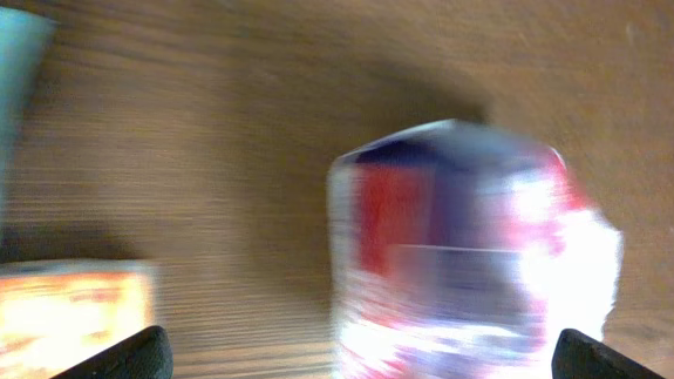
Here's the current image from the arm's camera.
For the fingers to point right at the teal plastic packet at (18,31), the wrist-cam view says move up.
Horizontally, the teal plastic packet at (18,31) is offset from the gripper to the left.
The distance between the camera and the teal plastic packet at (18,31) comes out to 133 mm.
